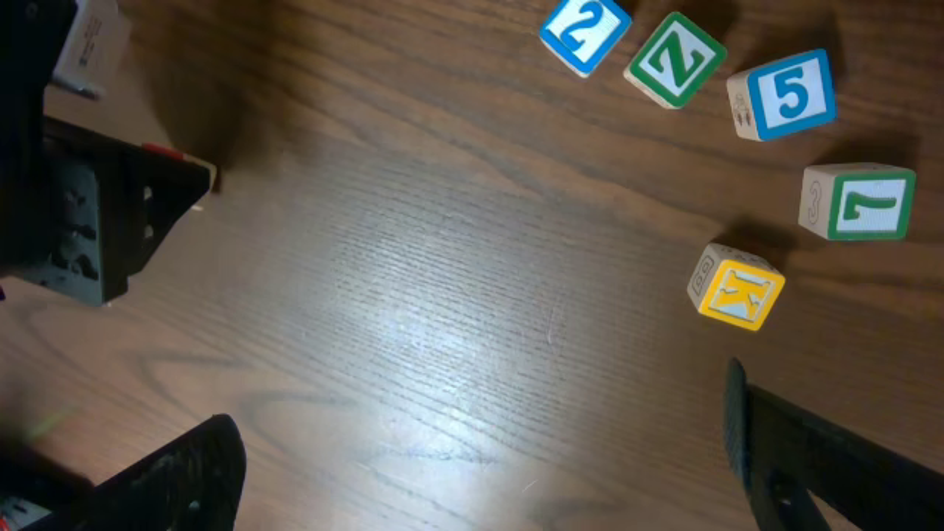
Cropping slivers off the image's lower edge, which object is lost sooner, the block @ (782, 95) or the cube @ (857, 196)? The cube.
With columns numbered from the right edge, is the column shift that would bring the block @ (782, 95) to the centre positive or negative? Positive.
